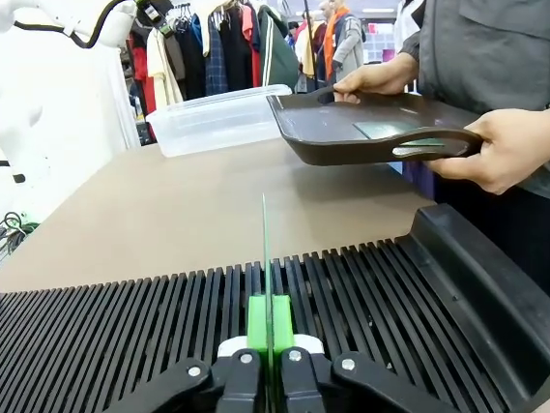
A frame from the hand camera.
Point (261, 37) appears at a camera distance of 172.4 centimeters.
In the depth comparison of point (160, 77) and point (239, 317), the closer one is point (239, 317).
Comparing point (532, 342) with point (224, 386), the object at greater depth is point (532, 342).
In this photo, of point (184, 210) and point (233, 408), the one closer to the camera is point (233, 408).
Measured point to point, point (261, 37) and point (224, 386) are 189.0 centimeters apart.
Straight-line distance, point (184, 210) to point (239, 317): 26.6 centimeters.
